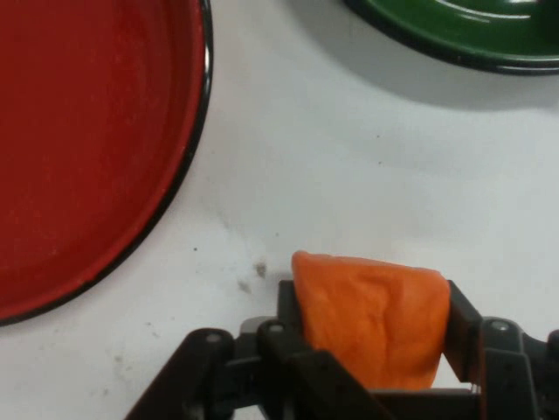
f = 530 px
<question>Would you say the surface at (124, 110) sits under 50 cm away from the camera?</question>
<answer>yes</answer>
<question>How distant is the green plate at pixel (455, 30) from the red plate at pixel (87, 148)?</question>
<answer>17 cm</answer>
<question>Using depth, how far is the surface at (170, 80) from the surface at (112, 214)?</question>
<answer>7 cm</answer>
